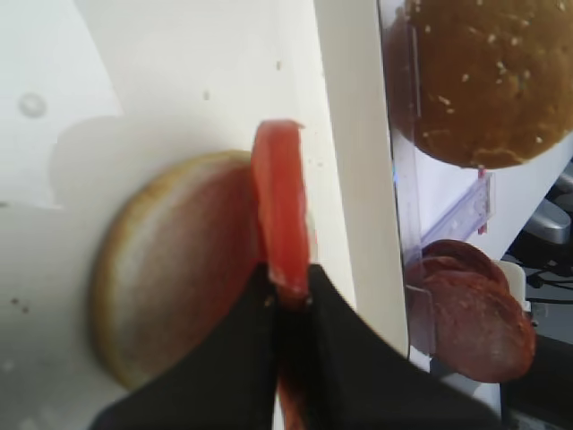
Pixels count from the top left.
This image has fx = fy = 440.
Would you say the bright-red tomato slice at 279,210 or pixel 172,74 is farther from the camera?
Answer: I think pixel 172,74.
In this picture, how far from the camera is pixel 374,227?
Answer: The camera is 208 millimeters from pixel 374,227.
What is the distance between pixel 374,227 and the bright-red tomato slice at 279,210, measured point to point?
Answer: 120 millimeters
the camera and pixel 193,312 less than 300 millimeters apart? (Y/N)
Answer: Y
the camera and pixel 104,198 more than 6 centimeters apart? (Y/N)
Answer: Y
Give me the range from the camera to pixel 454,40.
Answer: The camera is 173 millimeters from pixel 454,40.
